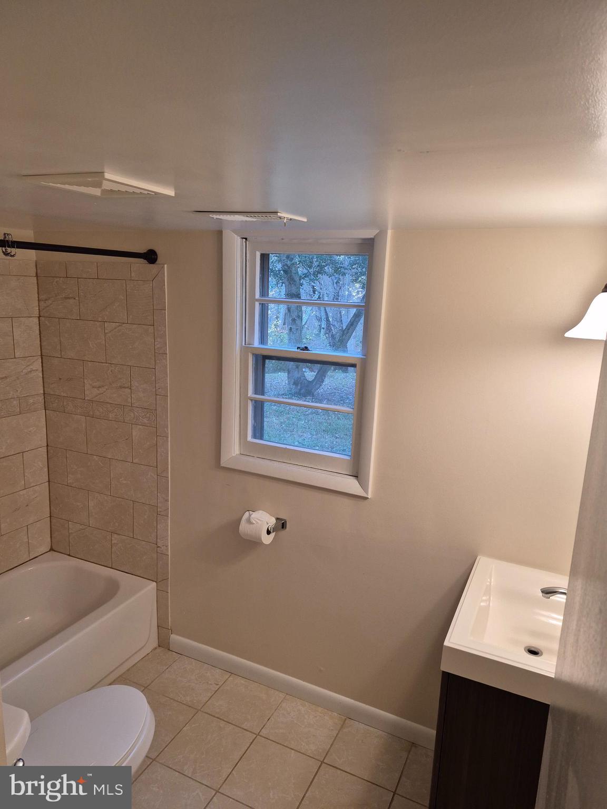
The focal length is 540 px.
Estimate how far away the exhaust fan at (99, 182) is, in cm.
141.3
